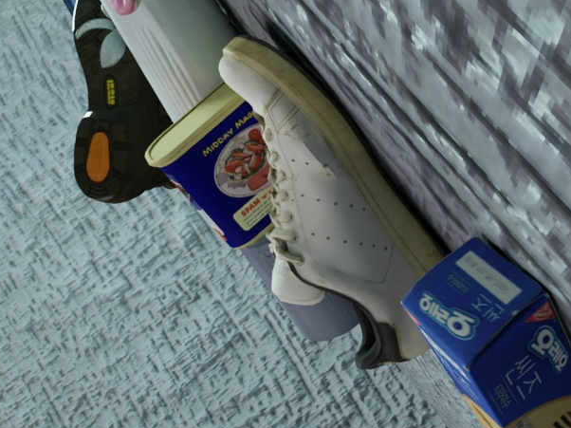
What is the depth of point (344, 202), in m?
0.519
